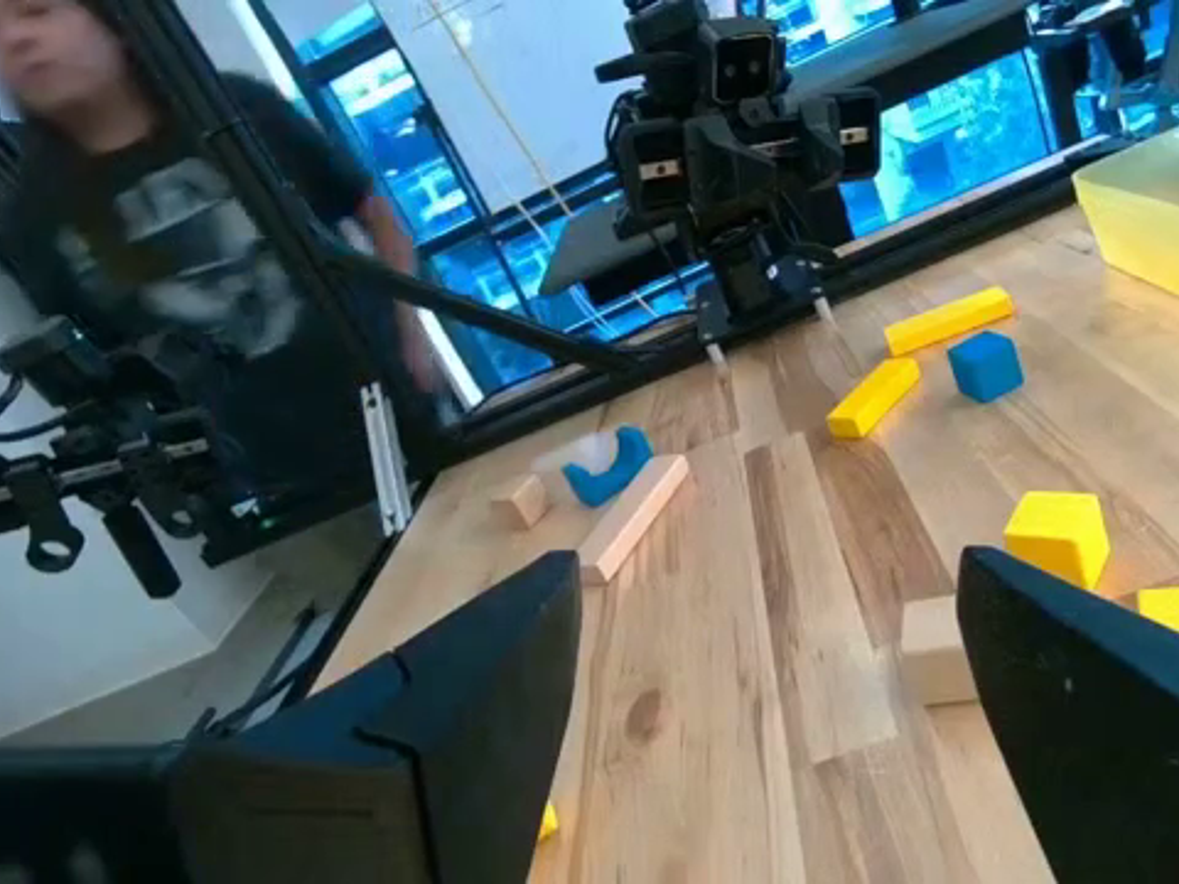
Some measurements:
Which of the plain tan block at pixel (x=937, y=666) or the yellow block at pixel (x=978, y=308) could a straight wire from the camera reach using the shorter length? the plain tan block
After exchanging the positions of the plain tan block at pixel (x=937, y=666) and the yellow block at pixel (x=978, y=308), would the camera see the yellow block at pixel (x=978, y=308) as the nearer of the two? yes
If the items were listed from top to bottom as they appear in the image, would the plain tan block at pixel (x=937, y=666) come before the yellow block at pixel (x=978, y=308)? no
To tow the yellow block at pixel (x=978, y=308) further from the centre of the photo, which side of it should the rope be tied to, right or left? right
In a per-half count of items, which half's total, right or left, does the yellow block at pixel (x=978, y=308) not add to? left
